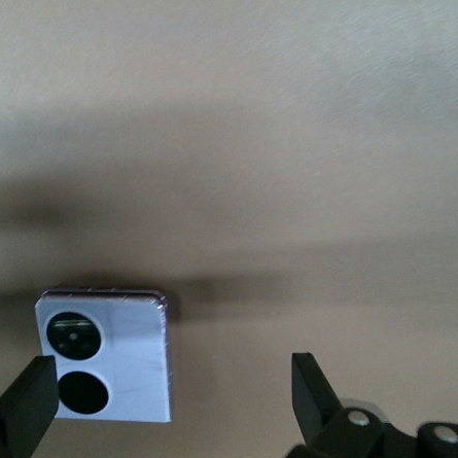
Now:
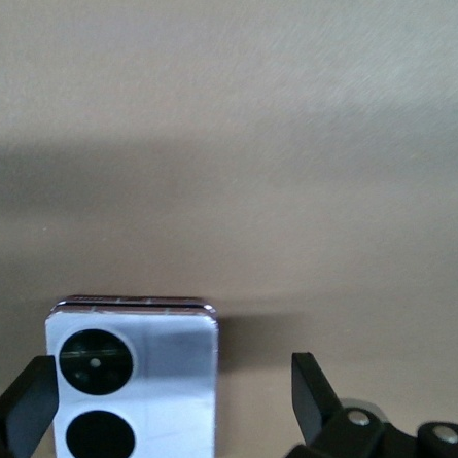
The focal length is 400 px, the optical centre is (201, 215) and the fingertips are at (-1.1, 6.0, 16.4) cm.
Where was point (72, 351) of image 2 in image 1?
[56, 327]
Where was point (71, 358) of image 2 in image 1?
[56, 333]
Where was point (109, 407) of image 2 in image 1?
[87, 369]
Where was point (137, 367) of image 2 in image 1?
[105, 340]
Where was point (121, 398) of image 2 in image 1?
[95, 363]
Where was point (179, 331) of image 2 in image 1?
[135, 314]
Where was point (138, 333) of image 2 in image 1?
[104, 315]
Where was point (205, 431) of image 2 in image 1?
[161, 388]
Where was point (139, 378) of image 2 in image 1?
[107, 347]
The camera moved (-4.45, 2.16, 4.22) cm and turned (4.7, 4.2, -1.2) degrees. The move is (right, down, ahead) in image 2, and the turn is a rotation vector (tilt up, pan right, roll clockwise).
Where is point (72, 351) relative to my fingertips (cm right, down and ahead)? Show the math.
Match in image 1: (56, 327)
Lens distortion: small
Corrected for the turn = (56, 327) rotated by (-4.7, -4.2, 1.2) degrees = (14, 364)
Shift in x = 14 - 72 = -58 px
Pixels from centre = 14 - 201 = -187 px
Depth = (focal length * move right - pixels from centre * move ahead) / shift = (400 * (-4.45) - (-187) * 4.22) / (-58) = (-1780 - (-789.14)) / (-58) = -990.86 / (-58) = 17.1 cm
Right of the camera = (x - centre x) * depth / focal length = (72 - 201) * 17.1 / 400 = -5.5 cm
Down from the camera = (y - centre y) * depth / focal length = (351 - 215) * 17.1 / 400 = 5.8 cm
From the fingertips = (right, down, depth) - fingertips = (-5.5, 5.8, 17.1) - (-1.1, 6.0, 16.4) = (-4.4, -0.2, 0.7) cm
Is that point where the fingertips would close? maybe
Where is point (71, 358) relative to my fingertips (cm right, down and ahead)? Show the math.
Match in image 1: (56, 333)
Lens distortion: small
Corrected for the turn = (56, 333) rotated by (-4.7, -4.2, 1.2) degrees = (14, 370)
Shift in x = 14 - 71 = -57 px
Pixels from centre = 14 - 201 = -187 px
Depth = (focal length * move right - pixels from centre * move ahead) / shift = (400 * (-4.45) - (-187) * 4.22) / (-57) = (-1780 - (-789.14)) / (-57) = -990.86 / (-57) = 17.4 cm
Right of the camera = (x - centre x) * depth / focal length = (71 - 201) * 17.4 / 400 = -5.7 cm
Down from the camera = (y - centre y) * depth / focal length = (358 - 215) * 17.4 / 400 = 6.2 cm
From the fingertips = (right, down, depth) - fingertips = (-5.7, 6.2, 17.4) - (-1.1, 6.0, 16.4) = (-4.6, 0.2, 1.0) cm
Is that point where the fingertips would close? maybe
